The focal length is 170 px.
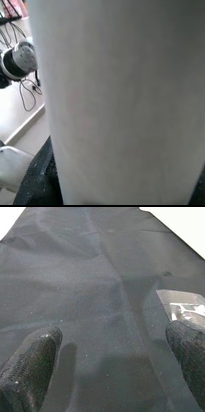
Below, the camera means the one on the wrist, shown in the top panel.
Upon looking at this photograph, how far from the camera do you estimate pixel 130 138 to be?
52 mm

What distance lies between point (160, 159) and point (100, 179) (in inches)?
0.82

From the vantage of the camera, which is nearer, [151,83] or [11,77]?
[151,83]

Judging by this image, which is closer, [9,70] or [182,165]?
[182,165]

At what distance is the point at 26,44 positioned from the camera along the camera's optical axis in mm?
327

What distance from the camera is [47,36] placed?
47mm

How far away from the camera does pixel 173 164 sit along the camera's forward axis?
57 millimetres

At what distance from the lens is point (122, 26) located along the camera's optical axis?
0.042m

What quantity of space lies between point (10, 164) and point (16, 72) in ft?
0.631

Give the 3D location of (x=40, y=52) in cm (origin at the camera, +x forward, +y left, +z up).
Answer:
(5.1, 1.9, 1.5)

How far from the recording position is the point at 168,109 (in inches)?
1.93

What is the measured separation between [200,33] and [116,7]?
2.2 centimetres

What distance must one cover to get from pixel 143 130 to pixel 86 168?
0.024 meters

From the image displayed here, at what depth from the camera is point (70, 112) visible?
2.08 inches

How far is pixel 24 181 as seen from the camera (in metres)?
0.063

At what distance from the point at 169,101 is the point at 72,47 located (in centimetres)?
3.0

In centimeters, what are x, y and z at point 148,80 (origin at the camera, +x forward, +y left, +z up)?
(4.6, -1.2, 0.6)

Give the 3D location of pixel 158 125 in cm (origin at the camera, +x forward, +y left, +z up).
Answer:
(5.0, -1.6, -0.7)

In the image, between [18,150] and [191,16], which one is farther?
[18,150]

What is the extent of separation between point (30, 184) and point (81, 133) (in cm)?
2.8

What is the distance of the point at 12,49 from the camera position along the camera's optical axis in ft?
1.143
